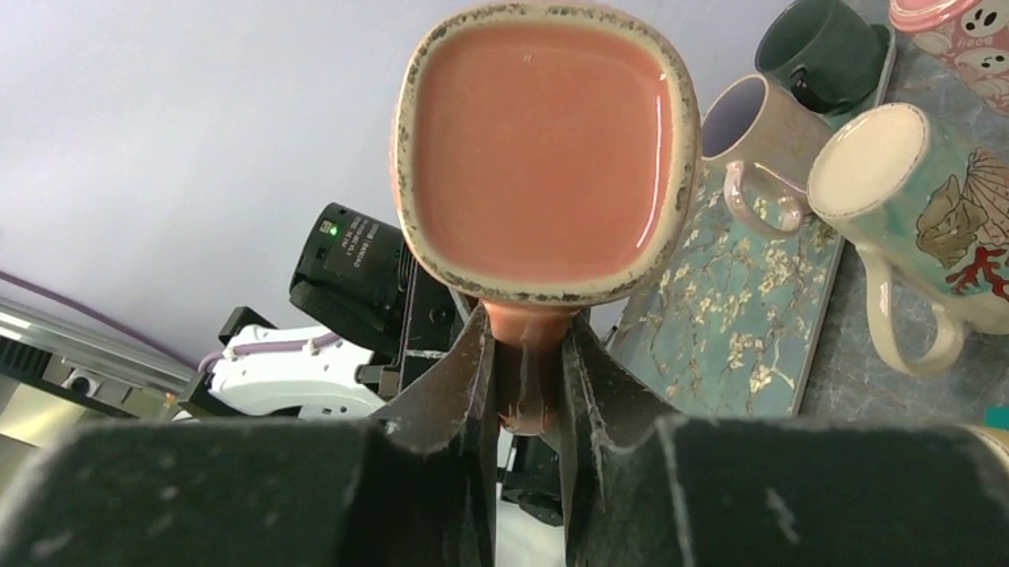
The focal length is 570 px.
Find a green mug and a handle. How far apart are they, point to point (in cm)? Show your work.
Green mug: pixel (821, 48), depth ≈ 50.3 cm
Handle: pixel (945, 349), depth ≈ 34.7 cm
Offset across the image ≈ 24.2 cm
Depth offset = 50.3 - 34.7 = 15.6 cm
Total distance = sqrt(offset across the image^2 + depth offset^2) = sqrt(24.2^2 + 15.6^2) = 28.8 cm
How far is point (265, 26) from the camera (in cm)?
66.2
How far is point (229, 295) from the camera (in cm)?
75.3
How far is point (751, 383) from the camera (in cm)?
49.9
